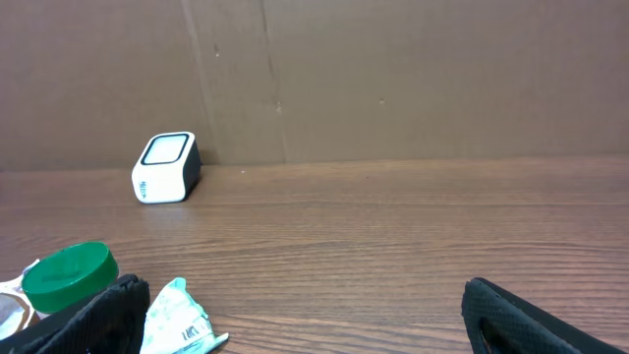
Estimate the left/right move needed to align the gripper with the green-lidded jar.
=> 204 mm left
Need depth of the green-lidded jar from the camera.
=> 274 mm
